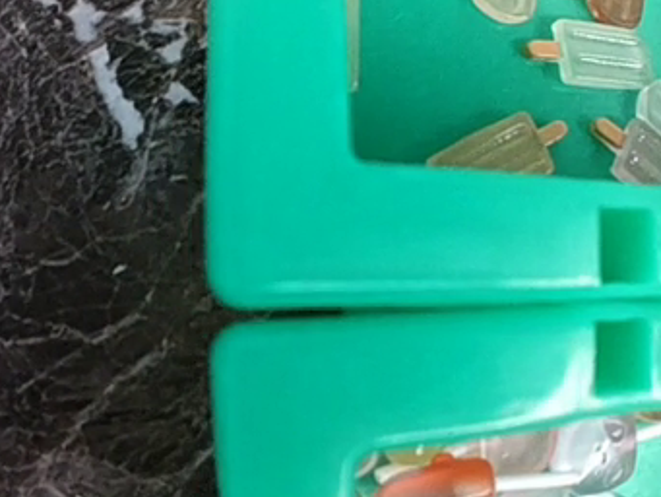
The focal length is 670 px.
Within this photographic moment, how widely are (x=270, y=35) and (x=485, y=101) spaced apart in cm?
9.7

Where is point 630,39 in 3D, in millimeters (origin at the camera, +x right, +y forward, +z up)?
(73, 146, 51)

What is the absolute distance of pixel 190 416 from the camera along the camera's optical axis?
150mm

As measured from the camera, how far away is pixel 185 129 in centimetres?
15.2

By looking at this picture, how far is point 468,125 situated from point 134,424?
0.327 ft

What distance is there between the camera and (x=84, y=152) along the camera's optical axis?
0.144 metres

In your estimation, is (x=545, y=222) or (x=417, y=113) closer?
(x=545, y=222)

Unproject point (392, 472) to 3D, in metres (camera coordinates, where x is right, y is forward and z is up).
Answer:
(0.012, 0.115, -0.040)

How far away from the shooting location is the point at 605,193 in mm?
54

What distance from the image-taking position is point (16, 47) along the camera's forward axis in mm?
139

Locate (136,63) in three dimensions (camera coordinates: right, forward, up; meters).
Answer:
(-0.045, 0.148, 0.044)

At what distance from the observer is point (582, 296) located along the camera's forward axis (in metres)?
0.054

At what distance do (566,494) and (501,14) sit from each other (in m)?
0.105

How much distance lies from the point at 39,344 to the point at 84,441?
2.5 centimetres

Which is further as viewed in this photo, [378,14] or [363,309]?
[378,14]

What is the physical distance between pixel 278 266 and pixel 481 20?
109 mm

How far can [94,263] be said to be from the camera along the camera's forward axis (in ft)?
0.473

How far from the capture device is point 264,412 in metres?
0.048

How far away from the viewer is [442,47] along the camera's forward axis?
13.5 centimetres

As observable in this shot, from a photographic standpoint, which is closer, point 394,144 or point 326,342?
point 326,342
